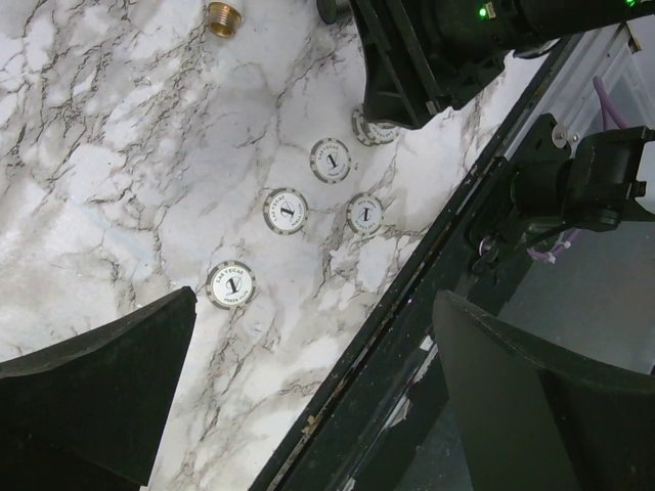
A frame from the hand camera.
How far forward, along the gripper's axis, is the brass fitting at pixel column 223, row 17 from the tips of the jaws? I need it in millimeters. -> 229 mm.
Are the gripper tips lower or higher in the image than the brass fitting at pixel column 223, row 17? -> Lower.
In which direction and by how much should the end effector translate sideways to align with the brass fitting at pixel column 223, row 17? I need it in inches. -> 2.8 in left.
